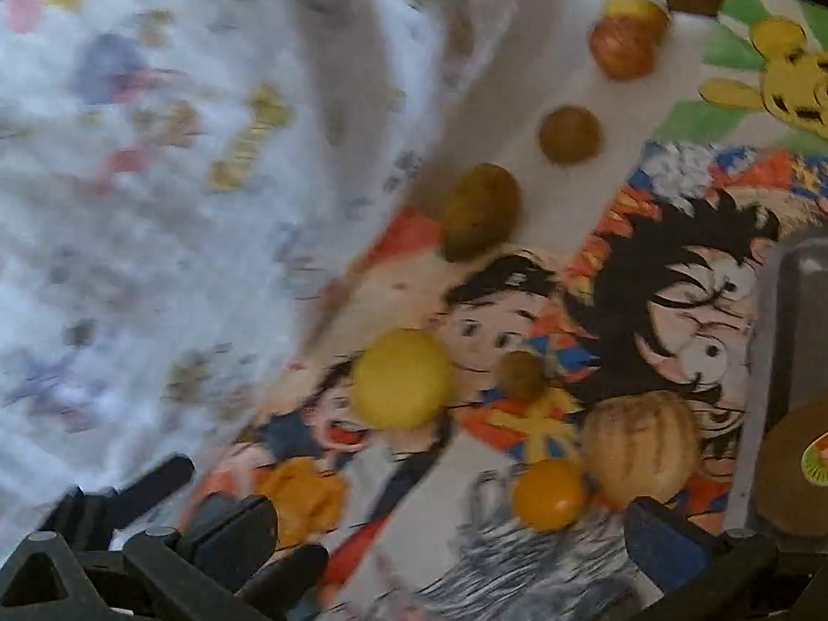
For a two-finger grasp, how wide is the small brown round fruit at 522,380?
(a) 2.6 cm (b) 1.3 cm (c) 5.2 cm
Answer: a
Is the breadth of the orange-yellow fruit at 550,501 smaller than 1.8 cm?
(a) Yes (b) No
Answer: b
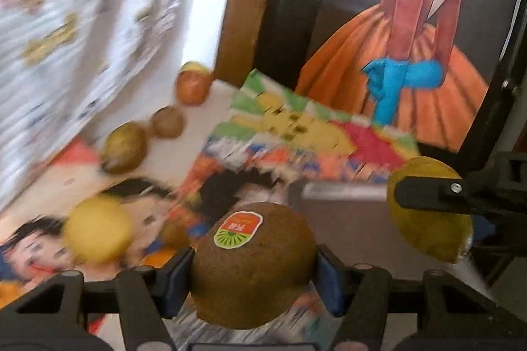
For a two-finger grasp, how wide is the kiwi at 241,287?
(a) 4.7 cm (b) 10.0 cm
Answer: a
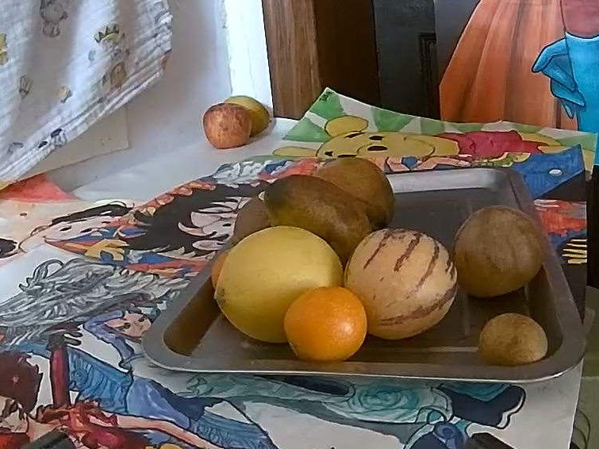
For a two-finger grasp, how wide is the small orange at 325,323?
(a) 2.1 cm (b) 3.4 cm
Answer: b
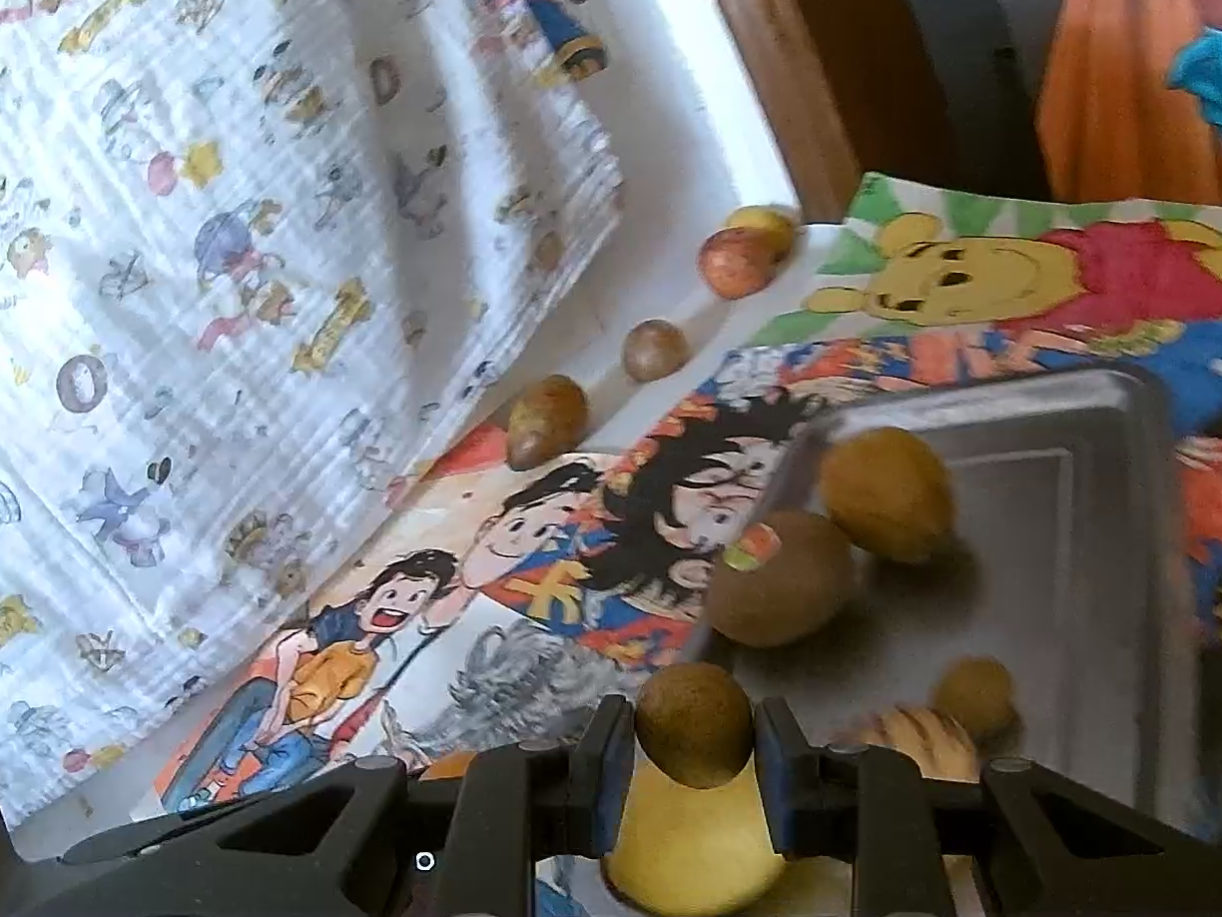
For a two-finger grasp, how wide is the round brown fruit at 882,482?
(a) 2.3 cm (b) 10.5 cm (c) 4.9 cm (d) 1.1 cm
Answer: c
